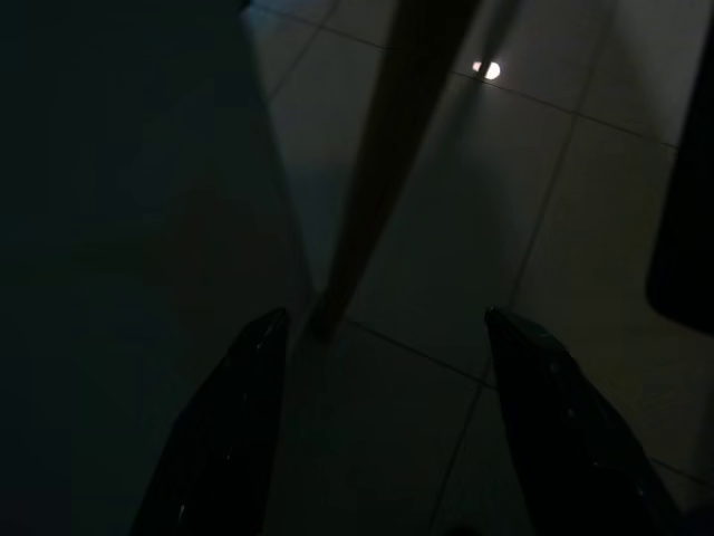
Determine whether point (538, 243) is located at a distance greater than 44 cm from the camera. yes
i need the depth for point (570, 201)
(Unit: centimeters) 78.9 cm
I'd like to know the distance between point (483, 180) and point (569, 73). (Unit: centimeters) 31.0 cm
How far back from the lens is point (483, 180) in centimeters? 79.5 cm
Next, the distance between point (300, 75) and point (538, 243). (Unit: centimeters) 54.0 cm
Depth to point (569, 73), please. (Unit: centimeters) 87.3 cm
